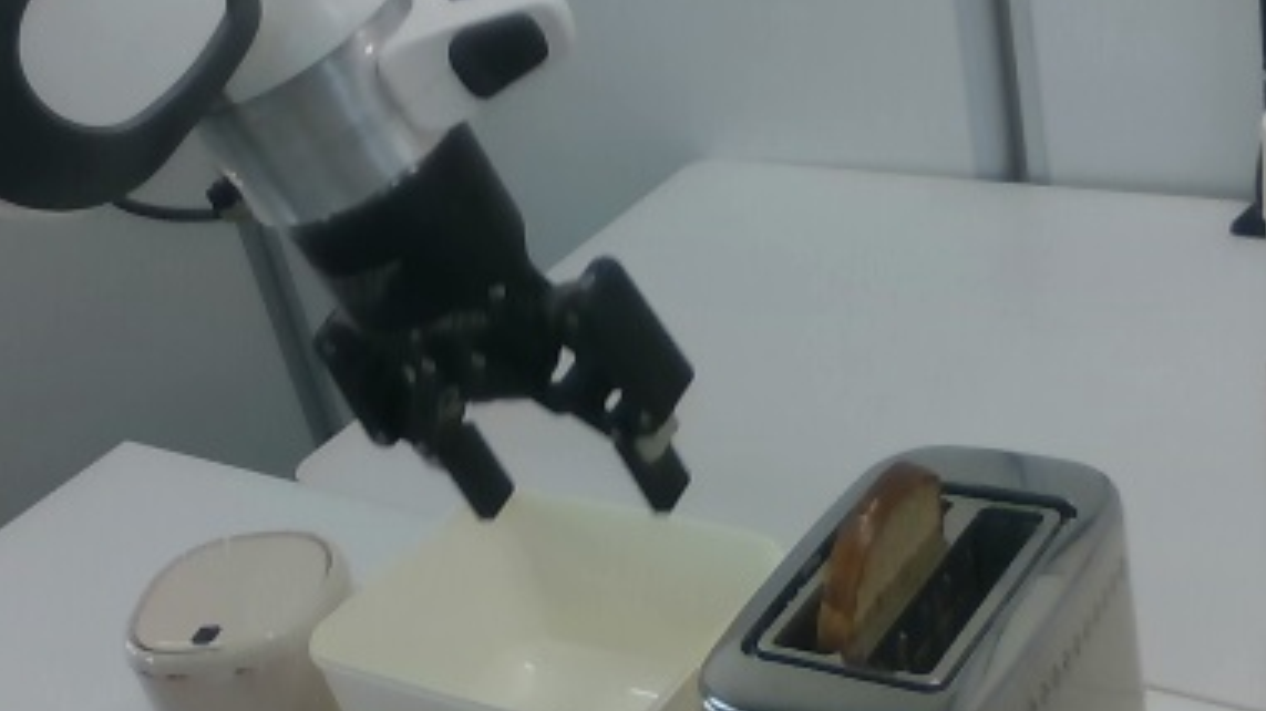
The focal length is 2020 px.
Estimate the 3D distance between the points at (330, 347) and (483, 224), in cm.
10.4
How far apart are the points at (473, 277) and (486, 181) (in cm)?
3.5
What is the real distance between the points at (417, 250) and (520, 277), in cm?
4.3
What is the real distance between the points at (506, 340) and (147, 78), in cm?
18.3
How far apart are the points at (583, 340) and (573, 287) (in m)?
0.019
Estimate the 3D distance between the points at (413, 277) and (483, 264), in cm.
2.6
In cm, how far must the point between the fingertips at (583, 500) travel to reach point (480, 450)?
5.0
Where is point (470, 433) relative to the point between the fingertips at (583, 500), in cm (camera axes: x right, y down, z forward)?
-4.6, -2.7, 1.2
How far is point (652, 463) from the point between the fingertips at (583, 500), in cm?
5.7
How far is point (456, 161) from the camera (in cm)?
69.3
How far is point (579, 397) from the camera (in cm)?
73.4
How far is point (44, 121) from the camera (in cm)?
57.2
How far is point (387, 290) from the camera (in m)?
0.700
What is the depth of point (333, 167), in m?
0.665
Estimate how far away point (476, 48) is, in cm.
66.8
